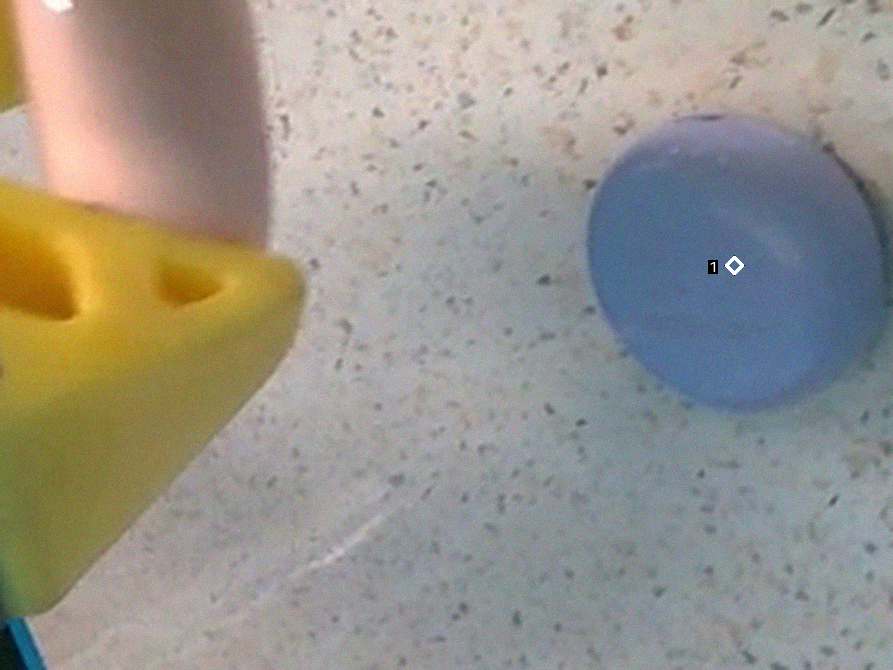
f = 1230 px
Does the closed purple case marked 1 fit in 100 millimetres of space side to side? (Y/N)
Y
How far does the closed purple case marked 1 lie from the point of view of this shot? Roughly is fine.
About 185 millimetres
